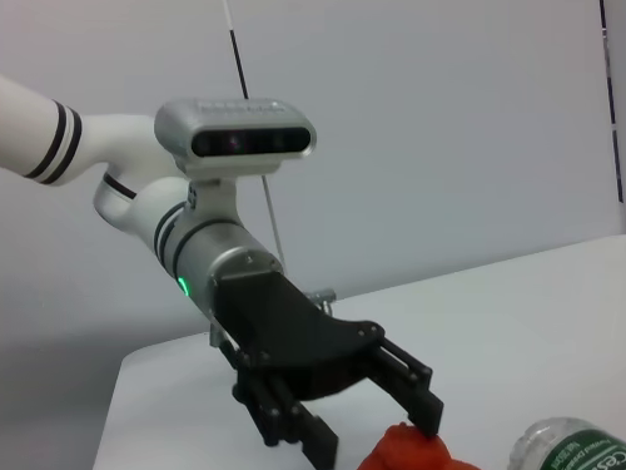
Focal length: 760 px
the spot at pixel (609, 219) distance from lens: 882 mm.
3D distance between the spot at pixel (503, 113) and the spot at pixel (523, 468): 543 mm.
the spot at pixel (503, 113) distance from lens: 846 mm.
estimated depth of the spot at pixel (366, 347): 401 mm.
